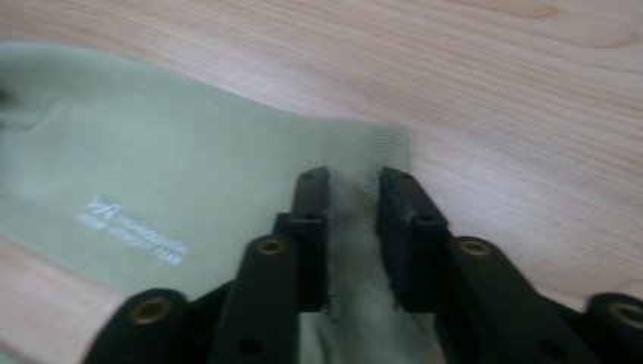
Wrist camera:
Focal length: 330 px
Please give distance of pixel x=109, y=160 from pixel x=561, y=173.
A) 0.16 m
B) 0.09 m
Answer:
A
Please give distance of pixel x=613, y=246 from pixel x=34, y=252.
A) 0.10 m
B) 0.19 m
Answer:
B
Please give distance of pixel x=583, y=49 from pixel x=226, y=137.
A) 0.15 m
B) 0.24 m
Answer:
A
